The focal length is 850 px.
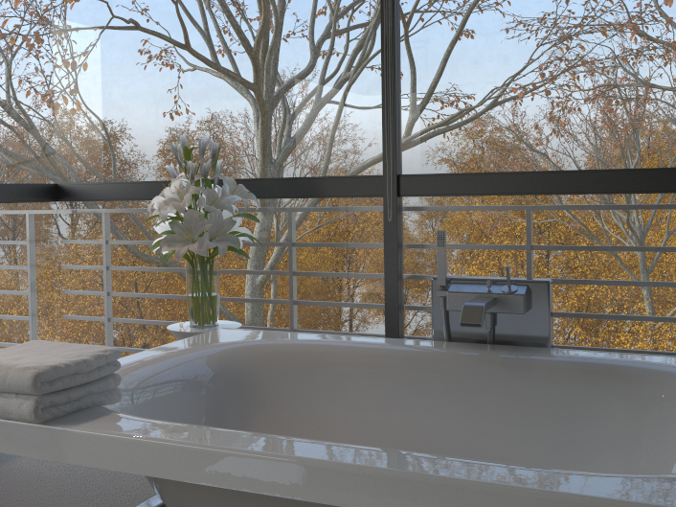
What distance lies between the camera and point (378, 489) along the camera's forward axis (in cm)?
160

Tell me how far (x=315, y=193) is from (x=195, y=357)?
1163 millimetres

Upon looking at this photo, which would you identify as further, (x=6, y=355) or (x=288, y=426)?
(x=288, y=426)

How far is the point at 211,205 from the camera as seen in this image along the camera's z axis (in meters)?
3.28

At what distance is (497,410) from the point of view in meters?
2.63

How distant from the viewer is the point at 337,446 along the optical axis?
174 centimetres

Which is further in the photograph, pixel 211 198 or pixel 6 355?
pixel 211 198

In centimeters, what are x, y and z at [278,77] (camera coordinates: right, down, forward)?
(-138, -406, 1941)

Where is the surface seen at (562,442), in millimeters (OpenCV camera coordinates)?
(653, 549, 2537)

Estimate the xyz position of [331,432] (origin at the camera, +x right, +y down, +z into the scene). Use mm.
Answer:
(-22, 583, 2797)

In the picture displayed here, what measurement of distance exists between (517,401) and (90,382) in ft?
4.20

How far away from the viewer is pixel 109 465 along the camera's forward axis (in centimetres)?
185

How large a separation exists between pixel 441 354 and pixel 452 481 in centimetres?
122

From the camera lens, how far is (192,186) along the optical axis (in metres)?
3.27

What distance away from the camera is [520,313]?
279 centimetres

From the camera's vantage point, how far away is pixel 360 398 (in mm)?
2806

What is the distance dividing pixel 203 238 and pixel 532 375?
1.34 meters

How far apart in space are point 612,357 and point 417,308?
4.26 m

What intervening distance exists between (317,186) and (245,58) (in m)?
2.58

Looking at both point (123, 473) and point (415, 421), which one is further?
point (123, 473)

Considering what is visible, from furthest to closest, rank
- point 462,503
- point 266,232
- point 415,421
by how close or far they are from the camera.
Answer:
point 266,232, point 415,421, point 462,503

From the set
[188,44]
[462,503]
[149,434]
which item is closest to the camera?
[462,503]

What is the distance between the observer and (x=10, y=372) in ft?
6.31
